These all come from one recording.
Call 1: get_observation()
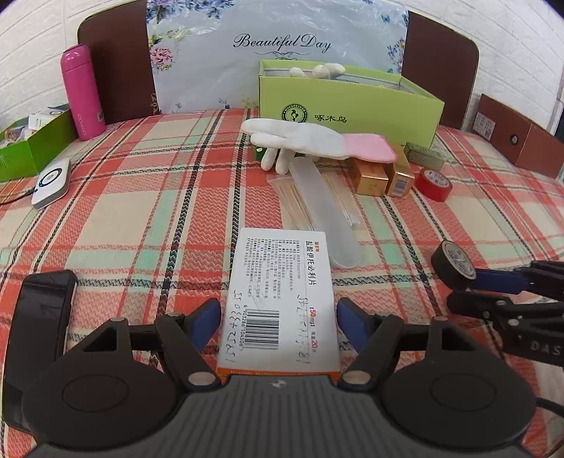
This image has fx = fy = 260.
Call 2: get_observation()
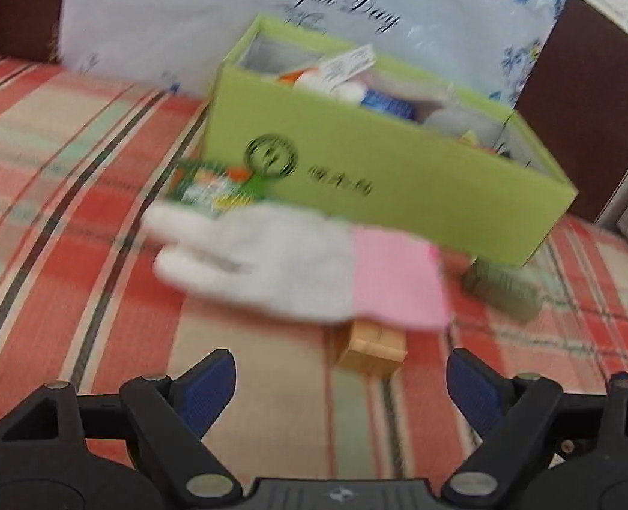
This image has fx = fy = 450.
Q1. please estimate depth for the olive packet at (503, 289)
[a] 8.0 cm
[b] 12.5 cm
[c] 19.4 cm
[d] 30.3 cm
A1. [d]

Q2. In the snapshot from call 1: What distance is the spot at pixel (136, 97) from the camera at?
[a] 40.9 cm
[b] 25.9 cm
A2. [a]

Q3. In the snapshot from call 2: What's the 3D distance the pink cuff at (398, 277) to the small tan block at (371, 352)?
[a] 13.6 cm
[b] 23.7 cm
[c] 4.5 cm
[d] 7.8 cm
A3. [c]

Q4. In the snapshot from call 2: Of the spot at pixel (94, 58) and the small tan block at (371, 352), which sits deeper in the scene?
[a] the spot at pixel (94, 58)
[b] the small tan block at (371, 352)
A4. [a]

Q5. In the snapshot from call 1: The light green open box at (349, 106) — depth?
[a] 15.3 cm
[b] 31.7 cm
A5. [b]

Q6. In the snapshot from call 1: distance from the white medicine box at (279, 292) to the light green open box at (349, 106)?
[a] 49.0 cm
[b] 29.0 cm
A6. [b]

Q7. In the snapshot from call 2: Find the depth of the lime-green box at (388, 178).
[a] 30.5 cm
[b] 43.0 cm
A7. [a]

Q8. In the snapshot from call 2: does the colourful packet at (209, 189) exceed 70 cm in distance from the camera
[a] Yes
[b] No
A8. [b]

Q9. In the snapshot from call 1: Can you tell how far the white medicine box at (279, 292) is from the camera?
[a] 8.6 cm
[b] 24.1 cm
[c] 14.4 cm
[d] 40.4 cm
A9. [c]

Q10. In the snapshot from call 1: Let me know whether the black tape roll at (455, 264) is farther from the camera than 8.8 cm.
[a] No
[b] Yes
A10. [b]

